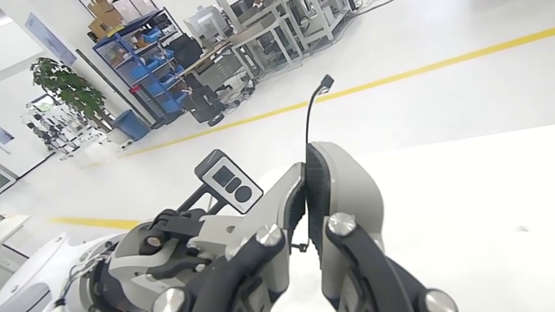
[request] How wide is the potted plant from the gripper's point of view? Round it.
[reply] approx. 0.6 meters
